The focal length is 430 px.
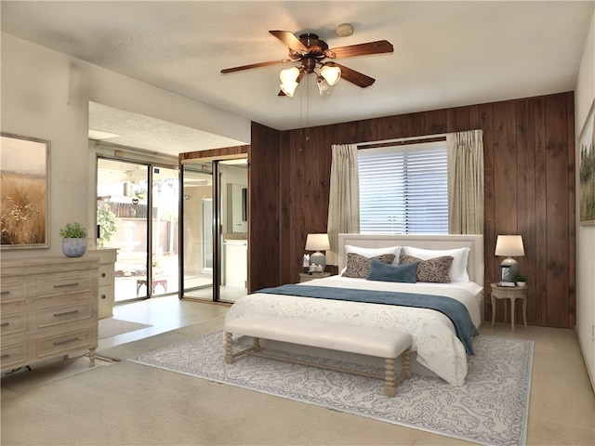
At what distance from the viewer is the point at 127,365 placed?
144 inches

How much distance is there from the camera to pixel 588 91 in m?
3.49

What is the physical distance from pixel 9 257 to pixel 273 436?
8.33 ft

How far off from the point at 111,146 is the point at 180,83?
238cm

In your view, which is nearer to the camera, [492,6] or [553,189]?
[492,6]

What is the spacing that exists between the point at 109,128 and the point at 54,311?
8.42 ft

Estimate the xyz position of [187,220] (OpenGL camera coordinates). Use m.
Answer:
(-1.80, 0.04, -6.97)

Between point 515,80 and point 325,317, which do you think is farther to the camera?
point 515,80

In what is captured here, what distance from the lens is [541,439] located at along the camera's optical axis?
93.7 inches

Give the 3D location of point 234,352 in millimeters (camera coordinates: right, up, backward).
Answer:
(-580, -1199, -3938)

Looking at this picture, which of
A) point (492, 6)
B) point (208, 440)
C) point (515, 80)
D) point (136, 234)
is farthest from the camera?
point (136, 234)

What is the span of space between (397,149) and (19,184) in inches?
175

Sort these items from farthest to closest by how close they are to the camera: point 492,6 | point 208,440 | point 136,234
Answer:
point 136,234, point 492,6, point 208,440

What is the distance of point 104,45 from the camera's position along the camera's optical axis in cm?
361

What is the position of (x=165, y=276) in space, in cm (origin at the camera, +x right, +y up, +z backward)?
(-228, -92, -734)

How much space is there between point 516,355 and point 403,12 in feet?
10.1

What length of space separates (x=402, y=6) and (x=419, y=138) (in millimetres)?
2950

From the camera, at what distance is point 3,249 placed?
3.33m

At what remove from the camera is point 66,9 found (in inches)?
119

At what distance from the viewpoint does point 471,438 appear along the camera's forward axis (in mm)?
2400

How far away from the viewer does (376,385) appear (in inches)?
125

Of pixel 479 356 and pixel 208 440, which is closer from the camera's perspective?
pixel 208 440

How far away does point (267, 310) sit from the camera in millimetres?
3959
